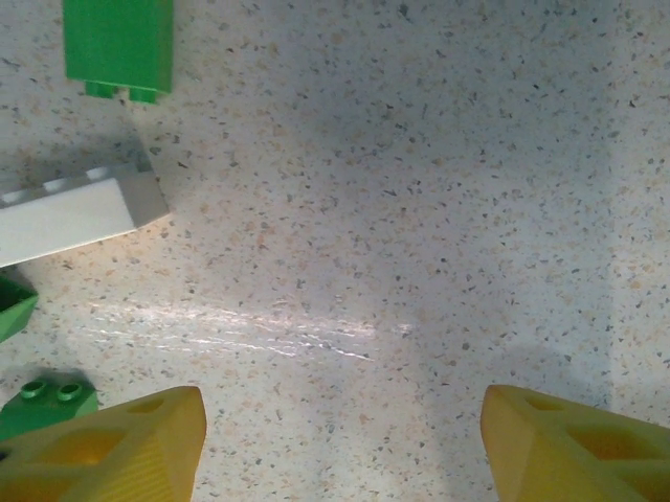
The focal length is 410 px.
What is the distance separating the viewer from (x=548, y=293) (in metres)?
0.185

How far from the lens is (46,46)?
15.3cm

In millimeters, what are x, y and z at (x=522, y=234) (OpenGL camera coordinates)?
(81, 9, -177)

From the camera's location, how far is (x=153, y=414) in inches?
2.96

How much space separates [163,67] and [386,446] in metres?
0.195

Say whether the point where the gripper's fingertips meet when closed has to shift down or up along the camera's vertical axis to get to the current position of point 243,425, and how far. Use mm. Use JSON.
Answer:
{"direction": "down", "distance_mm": 49}

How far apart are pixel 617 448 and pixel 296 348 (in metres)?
0.137

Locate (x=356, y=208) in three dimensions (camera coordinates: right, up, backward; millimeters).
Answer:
(8, 20, -172)

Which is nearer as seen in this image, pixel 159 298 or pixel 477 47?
pixel 477 47

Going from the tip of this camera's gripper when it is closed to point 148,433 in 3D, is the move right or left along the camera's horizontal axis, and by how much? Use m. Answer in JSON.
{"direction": "left", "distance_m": 0.033}

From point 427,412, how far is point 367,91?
5.94 inches

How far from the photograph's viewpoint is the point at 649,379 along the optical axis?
0.198 meters

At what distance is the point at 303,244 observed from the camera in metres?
0.176

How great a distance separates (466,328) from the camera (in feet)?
0.619

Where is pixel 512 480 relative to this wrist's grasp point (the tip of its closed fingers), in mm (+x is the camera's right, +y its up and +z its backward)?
(33, -9, 14)

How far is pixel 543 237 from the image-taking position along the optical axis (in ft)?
0.583

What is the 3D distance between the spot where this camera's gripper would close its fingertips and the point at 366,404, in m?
0.113

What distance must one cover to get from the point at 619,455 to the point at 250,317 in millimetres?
145

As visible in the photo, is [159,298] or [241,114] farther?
[159,298]

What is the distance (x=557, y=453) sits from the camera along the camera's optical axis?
6.3 centimetres

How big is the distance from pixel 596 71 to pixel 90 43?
188mm

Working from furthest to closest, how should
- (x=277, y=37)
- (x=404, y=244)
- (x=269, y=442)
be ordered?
(x=269, y=442), (x=404, y=244), (x=277, y=37)

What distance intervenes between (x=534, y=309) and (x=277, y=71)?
0.151 meters

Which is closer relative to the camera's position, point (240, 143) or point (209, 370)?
point (240, 143)

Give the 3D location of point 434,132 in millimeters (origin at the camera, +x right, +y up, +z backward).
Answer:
(40, 50, -165)

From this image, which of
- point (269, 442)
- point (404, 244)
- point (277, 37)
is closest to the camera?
point (277, 37)

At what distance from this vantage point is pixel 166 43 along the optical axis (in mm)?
147
